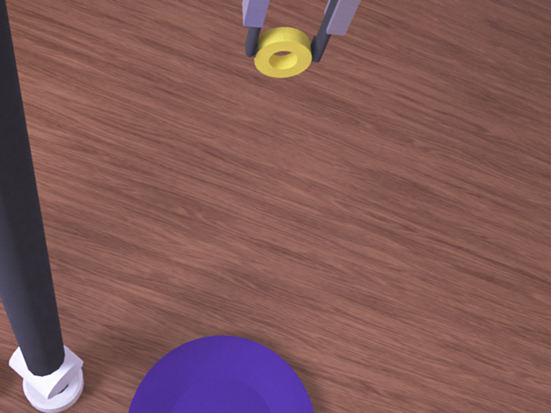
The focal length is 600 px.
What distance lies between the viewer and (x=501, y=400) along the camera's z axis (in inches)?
36.64

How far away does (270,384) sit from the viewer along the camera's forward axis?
85.0cm

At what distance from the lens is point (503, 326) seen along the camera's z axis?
0.995 metres

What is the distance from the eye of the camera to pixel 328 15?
0.613 meters

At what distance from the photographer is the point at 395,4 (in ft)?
4.333

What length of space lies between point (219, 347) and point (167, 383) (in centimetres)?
8.5

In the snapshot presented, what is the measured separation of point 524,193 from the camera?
1145mm

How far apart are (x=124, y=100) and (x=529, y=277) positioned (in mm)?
774

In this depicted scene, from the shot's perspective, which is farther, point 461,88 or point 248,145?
point 461,88

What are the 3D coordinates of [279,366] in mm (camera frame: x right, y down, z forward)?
(6, 228, 854)

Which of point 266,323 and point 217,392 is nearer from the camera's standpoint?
point 217,392

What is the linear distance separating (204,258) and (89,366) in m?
0.229

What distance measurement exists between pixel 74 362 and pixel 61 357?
3.2 centimetres

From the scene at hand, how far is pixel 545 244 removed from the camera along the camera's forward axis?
109.7cm

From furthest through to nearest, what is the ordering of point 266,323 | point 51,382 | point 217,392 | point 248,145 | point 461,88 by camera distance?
1. point 461,88
2. point 248,145
3. point 266,323
4. point 217,392
5. point 51,382

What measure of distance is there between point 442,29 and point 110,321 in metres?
0.942

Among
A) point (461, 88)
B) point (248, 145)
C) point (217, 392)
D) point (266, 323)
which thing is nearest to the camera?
point (217, 392)

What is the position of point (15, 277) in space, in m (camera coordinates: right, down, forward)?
(-0.186, 0.051, 0.429)

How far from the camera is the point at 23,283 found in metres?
0.440

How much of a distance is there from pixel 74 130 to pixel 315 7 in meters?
0.574

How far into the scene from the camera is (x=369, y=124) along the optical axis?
1137mm

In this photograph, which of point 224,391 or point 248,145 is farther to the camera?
point 248,145

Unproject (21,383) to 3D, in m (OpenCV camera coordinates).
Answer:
(-0.334, 0.232, 0.785)
